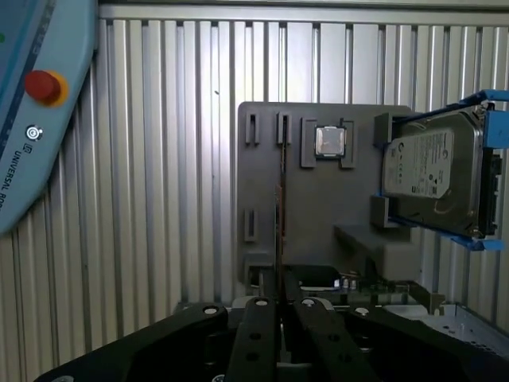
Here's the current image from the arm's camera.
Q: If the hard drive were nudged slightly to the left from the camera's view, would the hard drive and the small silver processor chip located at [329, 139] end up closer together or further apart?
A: Closer together.
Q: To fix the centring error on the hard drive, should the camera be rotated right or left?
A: Right.
